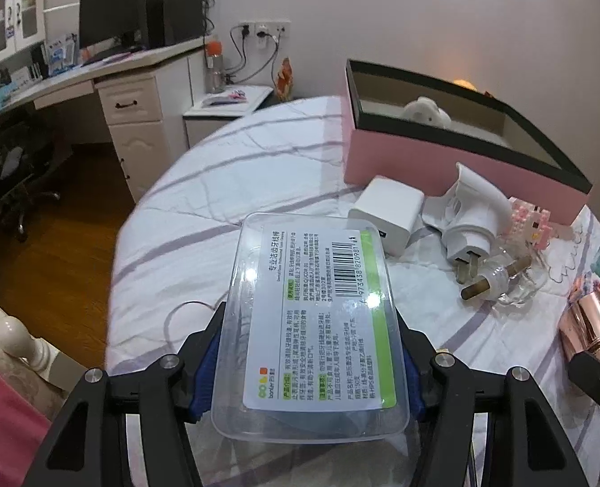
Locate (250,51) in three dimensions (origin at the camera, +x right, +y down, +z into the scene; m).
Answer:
(-0.241, -0.920, 1.077)

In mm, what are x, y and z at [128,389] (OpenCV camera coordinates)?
(-52, 45, 63)

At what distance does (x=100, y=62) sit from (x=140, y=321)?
4.436ft

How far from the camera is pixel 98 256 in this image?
3.316 feet

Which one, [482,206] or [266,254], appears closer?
[266,254]

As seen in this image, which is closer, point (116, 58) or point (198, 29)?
point (116, 58)

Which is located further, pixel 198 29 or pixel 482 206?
pixel 198 29

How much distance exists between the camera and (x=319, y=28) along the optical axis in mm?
969

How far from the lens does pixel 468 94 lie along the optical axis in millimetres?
326

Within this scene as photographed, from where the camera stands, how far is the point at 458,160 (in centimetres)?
18.1

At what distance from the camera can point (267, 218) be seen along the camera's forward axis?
0.369 ft

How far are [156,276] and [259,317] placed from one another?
8.6 centimetres

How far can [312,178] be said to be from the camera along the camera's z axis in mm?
209

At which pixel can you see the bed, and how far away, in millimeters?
[230, 192], 190 millimeters

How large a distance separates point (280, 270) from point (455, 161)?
17.0 cm

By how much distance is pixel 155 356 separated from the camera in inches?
4.30

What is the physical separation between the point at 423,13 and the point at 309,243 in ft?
4.49

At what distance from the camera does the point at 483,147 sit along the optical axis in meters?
0.17
